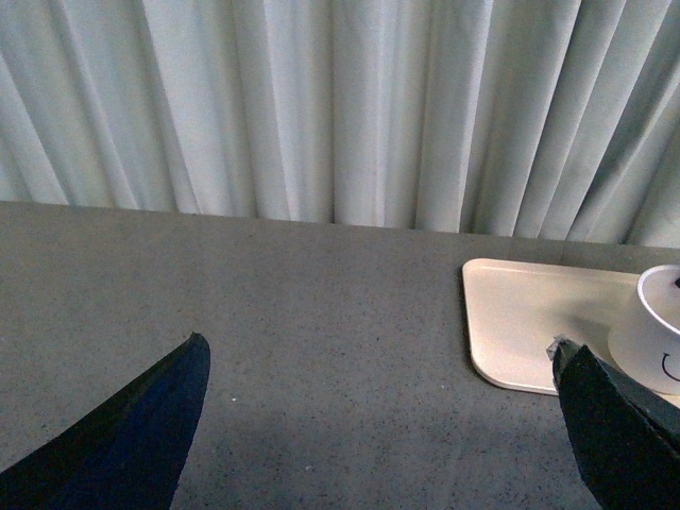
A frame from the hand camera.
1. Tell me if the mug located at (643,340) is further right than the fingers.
Yes
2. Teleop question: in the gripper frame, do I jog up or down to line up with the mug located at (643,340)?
Shift down.
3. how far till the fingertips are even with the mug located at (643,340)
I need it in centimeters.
20.2 cm or so.
